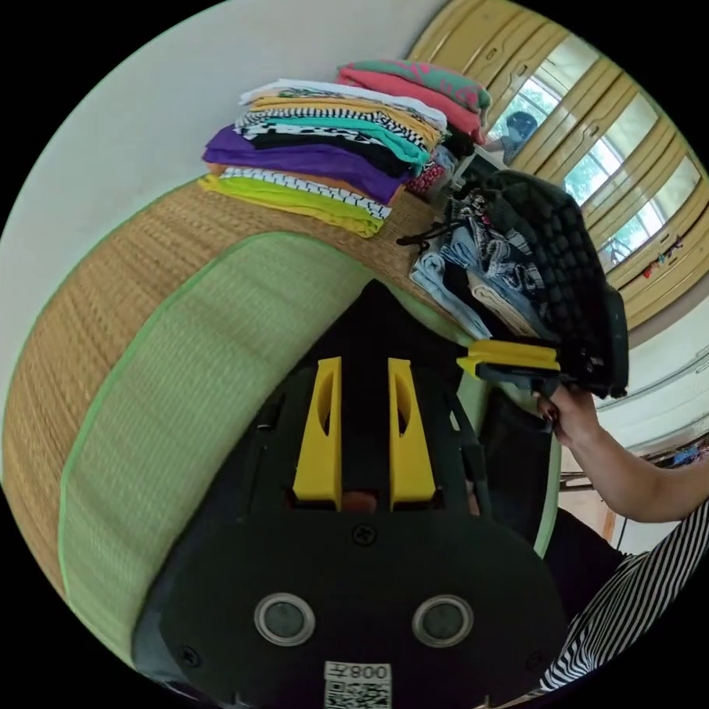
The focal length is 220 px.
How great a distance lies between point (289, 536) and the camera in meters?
0.043

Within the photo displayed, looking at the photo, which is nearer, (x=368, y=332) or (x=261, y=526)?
(x=261, y=526)

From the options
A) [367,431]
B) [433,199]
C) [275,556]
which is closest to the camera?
[275,556]

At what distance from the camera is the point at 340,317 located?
0.802ft

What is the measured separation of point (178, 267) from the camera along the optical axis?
211 mm

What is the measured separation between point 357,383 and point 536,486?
0.314m

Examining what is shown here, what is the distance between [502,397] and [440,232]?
247 millimetres

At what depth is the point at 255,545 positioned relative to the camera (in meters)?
0.040

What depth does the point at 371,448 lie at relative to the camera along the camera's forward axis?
0.192m

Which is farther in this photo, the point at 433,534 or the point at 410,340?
the point at 410,340

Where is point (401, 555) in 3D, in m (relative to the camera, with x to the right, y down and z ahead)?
(0.011, 0.048, 0.038)

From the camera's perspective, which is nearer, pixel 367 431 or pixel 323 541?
pixel 323 541

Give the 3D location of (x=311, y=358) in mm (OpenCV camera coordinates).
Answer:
(-43, 4, 213)

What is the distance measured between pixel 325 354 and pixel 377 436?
3.74 inches

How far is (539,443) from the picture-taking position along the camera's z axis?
24.6cm

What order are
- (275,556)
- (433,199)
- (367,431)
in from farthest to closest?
(433,199) > (367,431) > (275,556)

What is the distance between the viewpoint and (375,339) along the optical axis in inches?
9.59

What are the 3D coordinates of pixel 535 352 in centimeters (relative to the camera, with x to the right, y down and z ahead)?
(20.8, -0.6, 20.1)

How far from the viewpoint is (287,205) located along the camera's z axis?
0.293 m

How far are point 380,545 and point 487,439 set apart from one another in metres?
0.254

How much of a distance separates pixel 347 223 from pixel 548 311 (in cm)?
31.3

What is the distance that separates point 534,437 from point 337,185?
470 millimetres

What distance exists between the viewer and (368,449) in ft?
0.627
